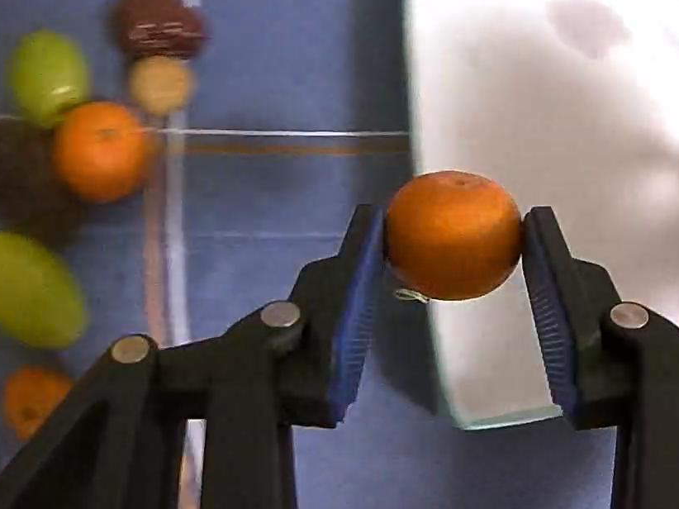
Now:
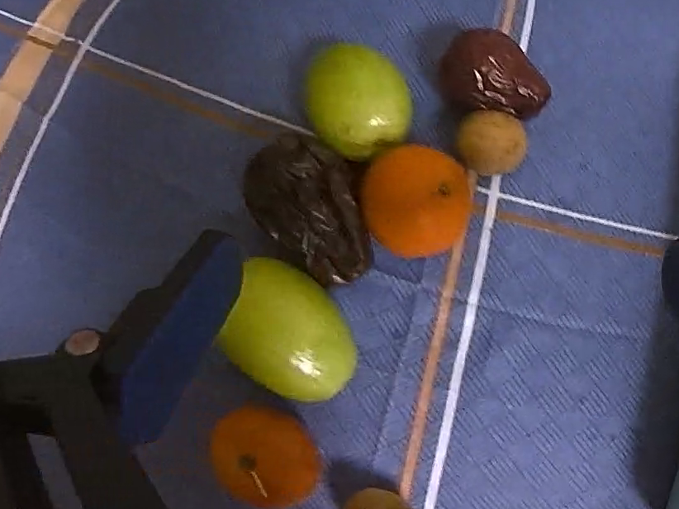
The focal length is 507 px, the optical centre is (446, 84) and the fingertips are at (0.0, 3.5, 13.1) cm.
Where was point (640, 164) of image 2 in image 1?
[318, 73]
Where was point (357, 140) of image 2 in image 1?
[46, 112]
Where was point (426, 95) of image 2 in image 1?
[109, 57]
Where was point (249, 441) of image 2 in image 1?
[28, 396]
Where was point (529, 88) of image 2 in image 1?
[179, 28]
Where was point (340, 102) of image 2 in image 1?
[30, 83]
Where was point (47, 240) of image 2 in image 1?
out of view
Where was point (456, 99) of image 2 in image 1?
[128, 55]
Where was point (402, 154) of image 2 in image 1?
[80, 112]
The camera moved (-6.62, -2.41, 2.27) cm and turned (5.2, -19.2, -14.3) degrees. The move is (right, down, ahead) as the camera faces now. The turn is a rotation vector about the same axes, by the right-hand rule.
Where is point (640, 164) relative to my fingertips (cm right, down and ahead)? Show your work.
Match in image 1: (318, 73)
Lens distortion: too large to triangulate
Depth ≈ 20.8 cm
Right of the camera ≈ 8.5 cm
Down from the camera ≈ 3.5 cm
From the fingertips = (right, down, depth) − fingertips = (8.5, 3.5, 20.8) − (0.0, 3.5, 13.1) = (8.5, 0.0, 7.7) cm
Would closing now pinch that exact spot? no
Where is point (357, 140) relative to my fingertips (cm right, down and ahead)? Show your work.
Match in image 1: (46, 112)
Lens distortion: too large to triangulate
Depth ≈ 17.2 cm
Right of the camera = (x − centre x) × depth ÷ focal length = (357 − 446) × 17.2 ÷ 507 = -3.0 cm
Down from the camera = (y − centre y) × depth ÷ focal length = (140 − 84) × 17.2 ÷ 507 = 1.9 cm
From the fingertips = (right, down, depth) − fingertips = (-3.0, 1.9, 17.2) − (0.0, 3.5, 13.1) = (-3.0, -1.6, 4.1) cm
Would closing now pinch that exact spot? no
